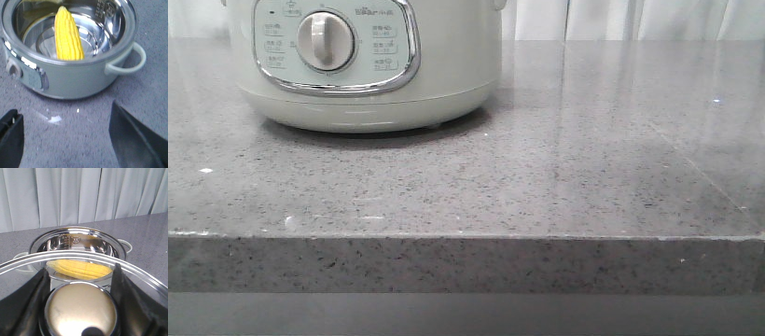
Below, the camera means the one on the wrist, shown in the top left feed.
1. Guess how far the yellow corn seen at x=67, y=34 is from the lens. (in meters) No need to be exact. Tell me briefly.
Maybe 0.37 m.
